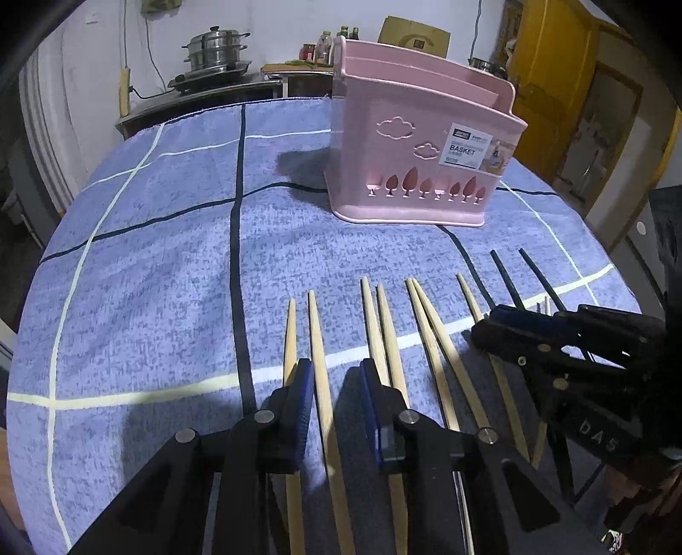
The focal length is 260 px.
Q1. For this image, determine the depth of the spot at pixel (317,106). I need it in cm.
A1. 36.5

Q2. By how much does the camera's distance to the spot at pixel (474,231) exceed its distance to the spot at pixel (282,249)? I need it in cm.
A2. 3.7

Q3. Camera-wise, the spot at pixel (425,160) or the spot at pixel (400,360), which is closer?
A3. spot at pixel (400,360)

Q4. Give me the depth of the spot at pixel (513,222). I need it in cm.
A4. 22.4

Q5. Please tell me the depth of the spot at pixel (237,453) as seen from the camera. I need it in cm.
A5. 6.1

